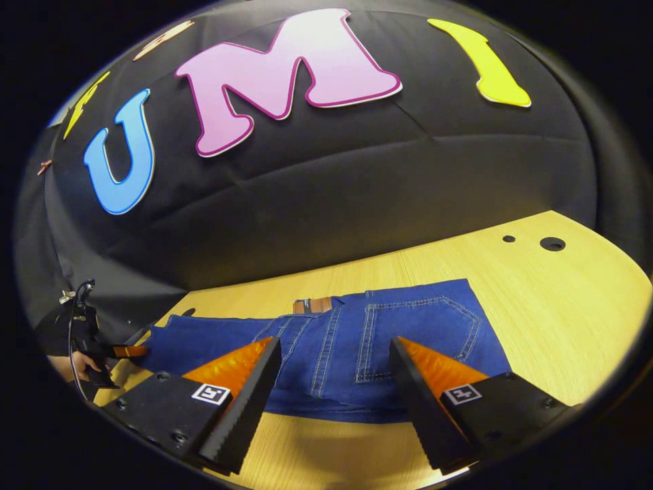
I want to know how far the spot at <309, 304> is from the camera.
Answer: 34.0 centimetres
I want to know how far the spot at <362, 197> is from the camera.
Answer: 36.0 centimetres
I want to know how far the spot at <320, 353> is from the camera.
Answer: 22.3 centimetres
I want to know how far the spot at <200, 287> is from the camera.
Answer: 56.0 centimetres
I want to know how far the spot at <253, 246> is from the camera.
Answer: 44.7 centimetres
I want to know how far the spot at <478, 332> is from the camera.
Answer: 17.2 centimetres
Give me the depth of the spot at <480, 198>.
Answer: 32.6 centimetres
